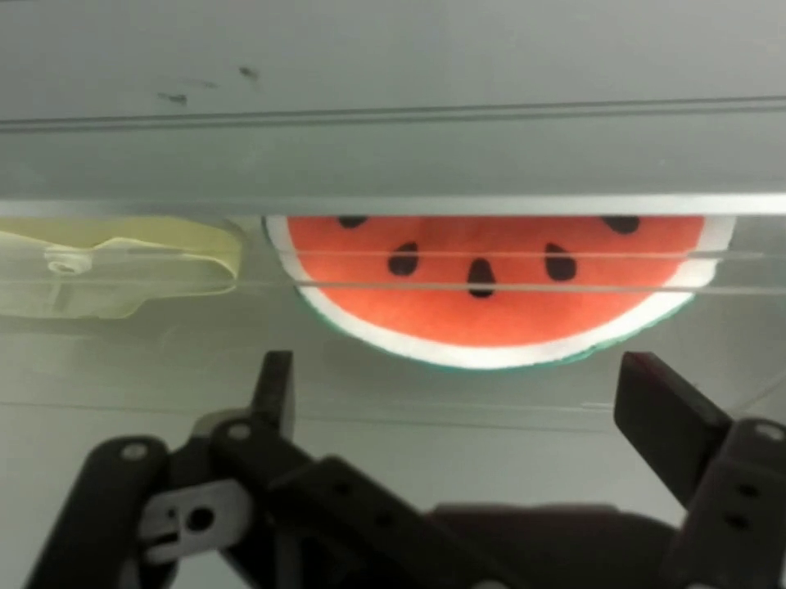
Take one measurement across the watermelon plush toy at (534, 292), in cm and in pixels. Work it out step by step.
Actual size ≈ 11.0 cm
Edges: (301, 293), (693, 292)
Size in pixels = √((693 - 301)² + (293 - 292)²) = 392 px
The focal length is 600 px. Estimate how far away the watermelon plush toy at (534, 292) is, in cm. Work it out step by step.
Distance = focal length · actual size / size in pixels = 600 · 11.0 / 392 = 16.8 cm
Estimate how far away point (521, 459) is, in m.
0.229
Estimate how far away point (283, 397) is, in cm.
13.2
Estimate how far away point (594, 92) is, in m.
0.114
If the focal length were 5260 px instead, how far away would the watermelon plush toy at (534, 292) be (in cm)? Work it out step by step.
Distance = focal length · actual size / size in pixels = 5260 · 11.0 / 392 = 147.6 cm
